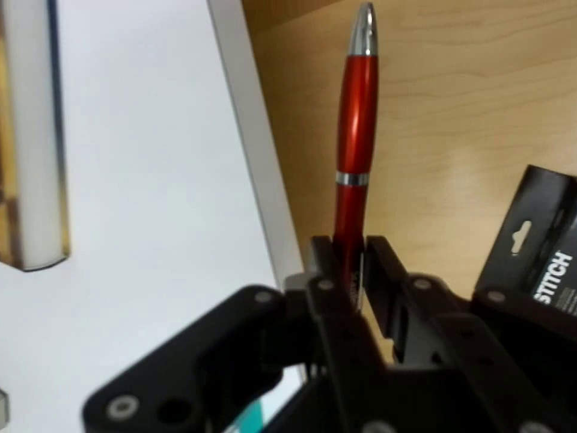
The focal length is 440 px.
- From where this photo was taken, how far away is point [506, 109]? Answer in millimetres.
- Approx. 335 millimetres
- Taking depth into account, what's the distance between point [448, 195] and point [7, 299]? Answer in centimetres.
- Approx. 40.0 centimetres
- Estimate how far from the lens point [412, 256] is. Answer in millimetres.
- Approx. 390 millimetres
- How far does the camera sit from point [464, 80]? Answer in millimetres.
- Approx. 341 millimetres
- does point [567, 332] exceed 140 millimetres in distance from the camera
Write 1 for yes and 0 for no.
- 0
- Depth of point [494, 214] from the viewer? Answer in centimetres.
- Approx. 35.5 centimetres
